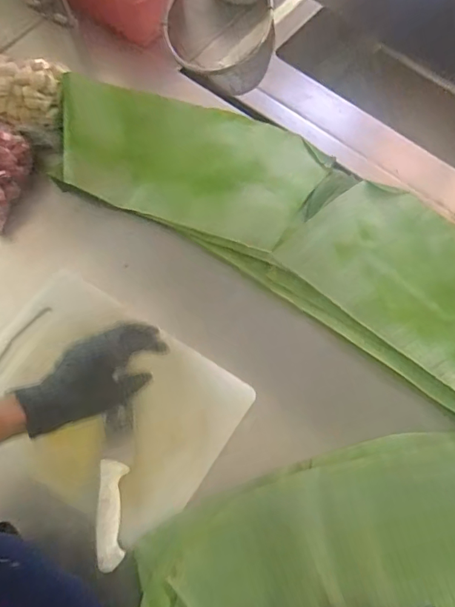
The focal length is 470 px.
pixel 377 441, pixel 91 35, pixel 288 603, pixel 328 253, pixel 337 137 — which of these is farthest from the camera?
pixel 91 35

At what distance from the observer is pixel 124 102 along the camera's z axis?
77.5 centimetres

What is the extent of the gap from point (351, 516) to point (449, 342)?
0.266 meters

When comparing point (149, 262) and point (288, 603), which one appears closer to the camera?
point (288, 603)

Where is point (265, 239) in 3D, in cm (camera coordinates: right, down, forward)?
(5.8, -9.2, 69.4)

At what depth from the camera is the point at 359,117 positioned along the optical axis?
2.645ft

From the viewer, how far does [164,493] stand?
0.588 m

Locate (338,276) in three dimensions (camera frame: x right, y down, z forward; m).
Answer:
(0.162, -0.038, 0.672)

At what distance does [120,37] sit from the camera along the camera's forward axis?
902mm

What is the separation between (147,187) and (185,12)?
0.372 meters

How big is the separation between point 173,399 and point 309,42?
2.445ft

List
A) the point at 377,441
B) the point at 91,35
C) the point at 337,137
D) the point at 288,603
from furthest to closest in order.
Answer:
the point at 91,35 → the point at 337,137 → the point at 377,441 → the point at 288,603

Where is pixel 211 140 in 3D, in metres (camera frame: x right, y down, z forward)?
(-0.022, -0.252, 0.761)

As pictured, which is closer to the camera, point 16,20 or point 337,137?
point 337,137

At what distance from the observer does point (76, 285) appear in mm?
703

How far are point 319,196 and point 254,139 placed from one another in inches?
5.85

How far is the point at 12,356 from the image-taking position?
670 mm

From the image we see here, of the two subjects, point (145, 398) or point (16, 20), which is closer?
point (145, 398)

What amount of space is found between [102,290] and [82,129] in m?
0.266

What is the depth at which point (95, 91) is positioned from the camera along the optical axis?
0.768m

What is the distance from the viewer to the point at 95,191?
0.747 m

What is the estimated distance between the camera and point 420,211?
70.8cm

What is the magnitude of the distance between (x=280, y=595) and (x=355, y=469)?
0.174 meters
